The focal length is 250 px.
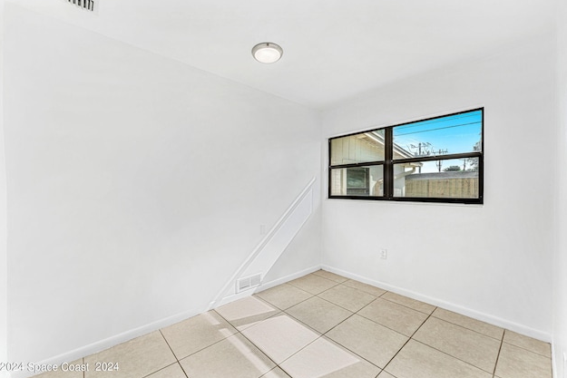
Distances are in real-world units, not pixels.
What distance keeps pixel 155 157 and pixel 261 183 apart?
124 cm

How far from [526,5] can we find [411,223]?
6.66 ft

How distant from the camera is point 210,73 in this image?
8.50 ft

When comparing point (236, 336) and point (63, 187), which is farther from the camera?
point (236, 336)

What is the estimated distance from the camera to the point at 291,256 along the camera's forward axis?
3429 mm

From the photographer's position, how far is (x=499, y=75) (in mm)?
2278

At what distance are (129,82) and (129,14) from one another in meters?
0.52

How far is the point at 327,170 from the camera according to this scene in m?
3.83

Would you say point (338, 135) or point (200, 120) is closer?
point (200, 120)

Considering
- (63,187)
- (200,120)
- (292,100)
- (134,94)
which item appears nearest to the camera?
(63,187)

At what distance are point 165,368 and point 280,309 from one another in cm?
119

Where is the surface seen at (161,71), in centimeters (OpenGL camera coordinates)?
(-111, 108, -225)

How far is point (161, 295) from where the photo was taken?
2.25 m

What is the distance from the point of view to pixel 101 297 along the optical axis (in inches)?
76.3

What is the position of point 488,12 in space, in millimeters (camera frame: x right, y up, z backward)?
(1457, 1256, -1772)

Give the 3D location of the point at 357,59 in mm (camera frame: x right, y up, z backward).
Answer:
(718, 1250, -2390)

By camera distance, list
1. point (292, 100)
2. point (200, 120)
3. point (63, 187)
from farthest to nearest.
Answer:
point (292, 100), point (200, 120), point (63, 187)

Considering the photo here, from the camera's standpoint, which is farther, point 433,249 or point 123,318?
point 433,249

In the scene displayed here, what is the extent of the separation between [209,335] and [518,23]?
3.54 meters

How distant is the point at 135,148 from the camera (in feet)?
6.93

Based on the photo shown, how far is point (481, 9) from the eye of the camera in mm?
1745

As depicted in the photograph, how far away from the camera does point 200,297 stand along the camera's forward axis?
8.24ft

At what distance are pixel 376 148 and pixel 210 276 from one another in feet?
8.46
